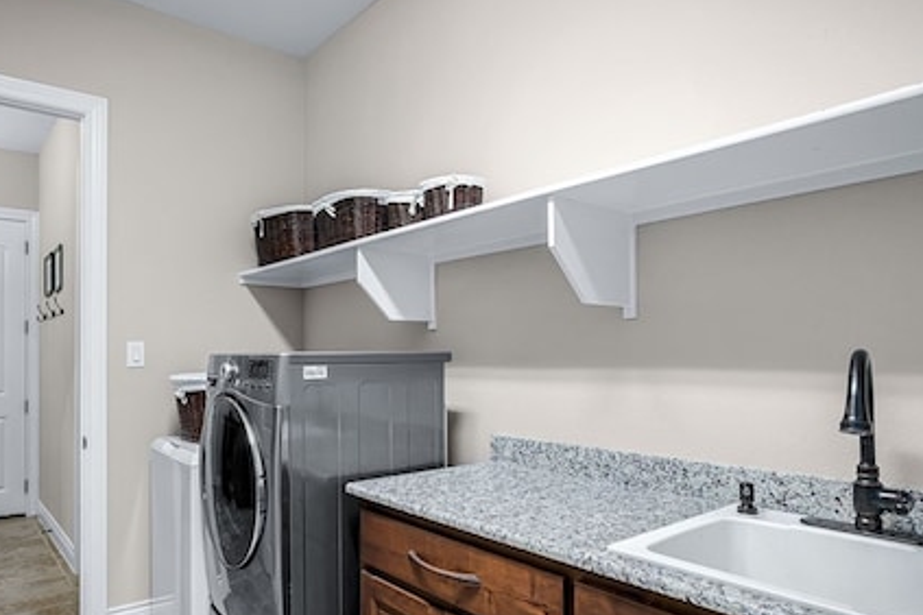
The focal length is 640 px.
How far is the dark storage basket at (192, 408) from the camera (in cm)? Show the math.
Edges: (201, 373), (193, 441)
Actual size ≈ 26.8 cm
Size in pixels = √((201 − 193)² + (441 − 373)²) = 68 px
Depth = focal length × actual size / size in pixels = 640 × 26.8 / 68 = 252.2 cm
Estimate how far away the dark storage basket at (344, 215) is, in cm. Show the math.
Edges: (313, 218), (383, 218)
Actual size ≈ 25.4 cm
Size in pixels = 383 − 313 = 70 px
Depth = focal length × actual size / size in pixels = 640 × 25.4 / 70 = 232.2 cm
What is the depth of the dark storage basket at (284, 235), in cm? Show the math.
Edges: (253, 235), (314, 235)
Actual size ≈ 25.5 cm
Size in pixels = 314 − 253 = 61 px
Depth = focal length × actual size / size in pixels = 640 × 25.5 / 61 = 267.5 cm
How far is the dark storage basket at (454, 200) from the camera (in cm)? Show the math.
Edges: (415, 202), (483, 186)
Actual size ≈ 21.6 cm
Size in pixels = √((483 − 415)² + (202 − 186)²) = 70 px
Depth = focal length × actual size / size in pixels = 640 × 21.6 / 70 = 197.5 cm
